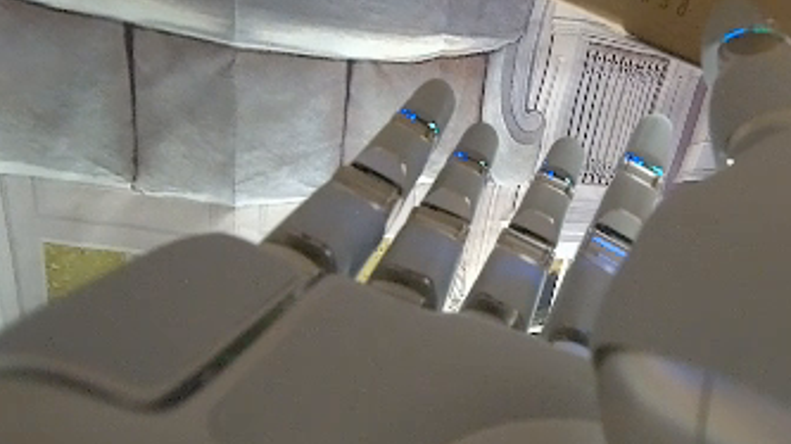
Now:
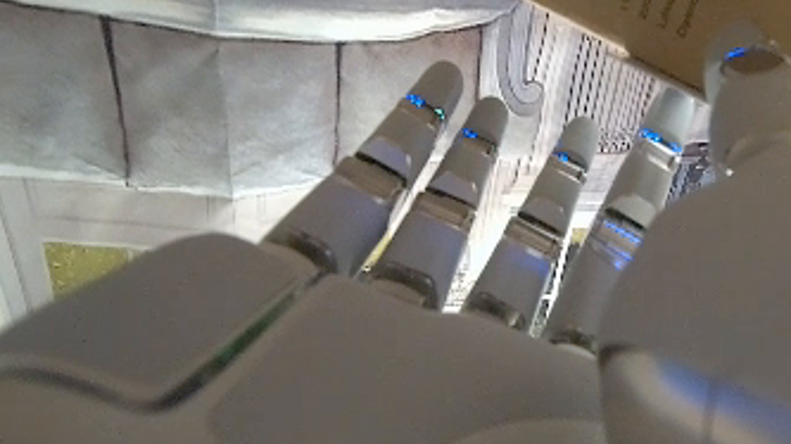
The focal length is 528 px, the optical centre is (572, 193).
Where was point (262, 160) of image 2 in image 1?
[267, 170]
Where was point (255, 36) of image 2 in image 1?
[271, 49]
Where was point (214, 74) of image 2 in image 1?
[229, 84]
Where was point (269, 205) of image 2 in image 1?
[270, 215]
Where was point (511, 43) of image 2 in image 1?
[515, 72]
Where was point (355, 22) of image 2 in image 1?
[366, 41]
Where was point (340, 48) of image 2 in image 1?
[351, 65]
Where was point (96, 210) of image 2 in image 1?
[99, 212]
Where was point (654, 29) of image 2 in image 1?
[655, 10]
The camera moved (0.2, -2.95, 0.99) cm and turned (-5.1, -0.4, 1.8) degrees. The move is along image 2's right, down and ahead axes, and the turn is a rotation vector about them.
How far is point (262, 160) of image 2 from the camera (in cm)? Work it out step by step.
In image 1: (267, 170)
Lens distortion: small
With the camera's turn undone = (267, 170) rotated by (5.1, 0.4, -1.8) degrees = (268, 132)
Disparity in y = 132 - 160 = -28 px
Pixels from centre = 132 - 193 = -61 px
Depth = (focal length × move down - pixels from centre × move ahead) / disparity = (528 × (-2.95) - (-61) × 0.99) / (-28) = (-1557.6 - (-60.39)) / (-28) = -1497.21 / (-28) = 53.5 cm
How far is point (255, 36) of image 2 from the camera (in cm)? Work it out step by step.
In image 1: (271, 49)
Lens distortion: small, but non-square pixels can throw off triangulation
Depth ≈ 48.6 cm
